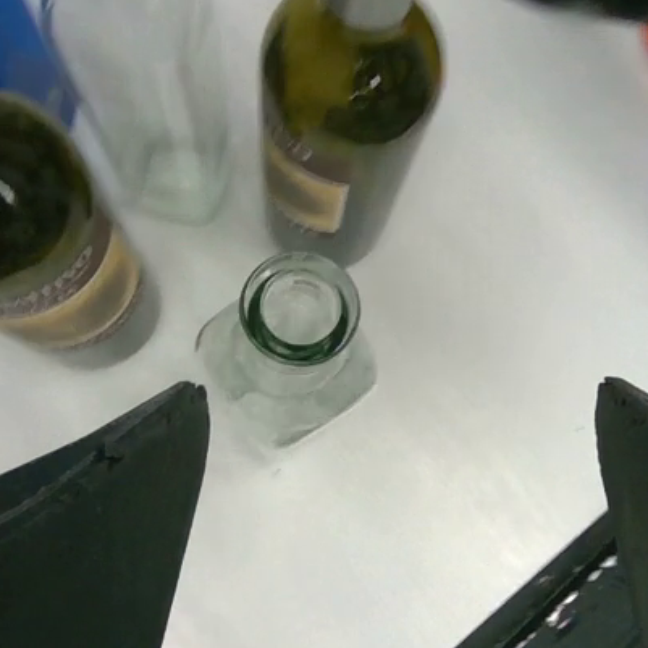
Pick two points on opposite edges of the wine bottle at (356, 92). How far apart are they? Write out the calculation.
Physical size ≈ 7.0 cm
Edge pixels: (262, 92), (438, 92)
Size in pixels = 438 − 262 = 176 px
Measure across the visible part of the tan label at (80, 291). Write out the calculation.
Physical size ≈ 5.8 cm
Edge pixels: (18, 336), (134, 254)
Size in pixels = √((134 − 18)² + (336 − 254)²) = 142 px
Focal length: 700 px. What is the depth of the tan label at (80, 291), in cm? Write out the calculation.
Depth = focal length × physical size / size in pixels = 700 × 5.8 / 142 = 28.6 cm
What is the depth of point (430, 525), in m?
0.419
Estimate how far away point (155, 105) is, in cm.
29.7
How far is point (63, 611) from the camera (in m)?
0.086
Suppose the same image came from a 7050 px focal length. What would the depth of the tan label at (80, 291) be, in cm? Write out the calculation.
Depth = focal length × physical size / size in pixels = 7050 × 5.8 / 142 = 288.0 cm
